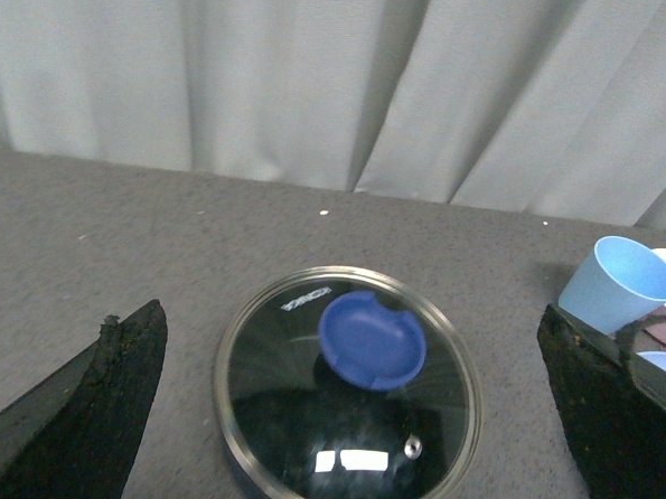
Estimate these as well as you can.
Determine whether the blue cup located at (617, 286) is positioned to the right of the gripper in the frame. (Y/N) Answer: Y.
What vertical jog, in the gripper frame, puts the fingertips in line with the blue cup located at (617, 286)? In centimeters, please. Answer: You'd move 16.0 cm down.
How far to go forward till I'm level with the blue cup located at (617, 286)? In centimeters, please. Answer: Estimated 22.9 cm.
